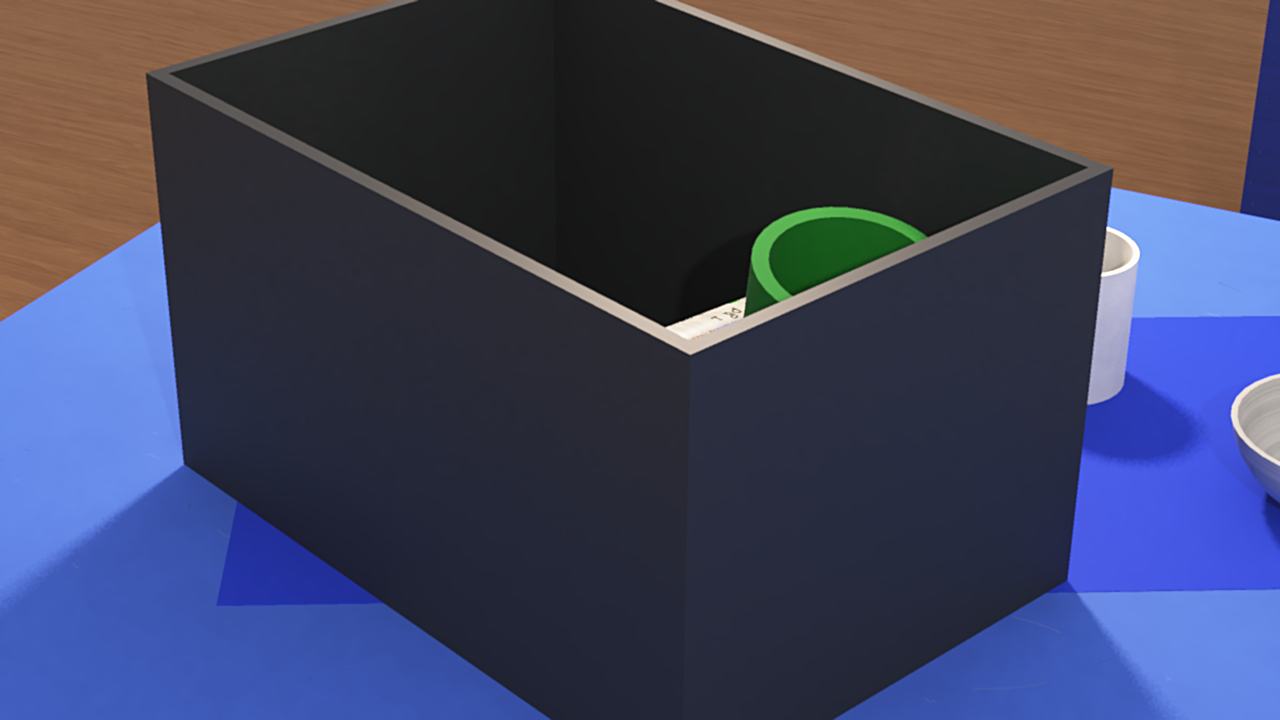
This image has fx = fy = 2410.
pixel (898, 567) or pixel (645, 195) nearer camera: pixel (898, 567)
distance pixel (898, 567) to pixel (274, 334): 12.5 inches
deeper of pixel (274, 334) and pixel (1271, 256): pixel (1271, 256)
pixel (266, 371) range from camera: 45.9 inches
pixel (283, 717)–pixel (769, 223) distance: 14.3 inches
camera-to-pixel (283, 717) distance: 42.4 inches
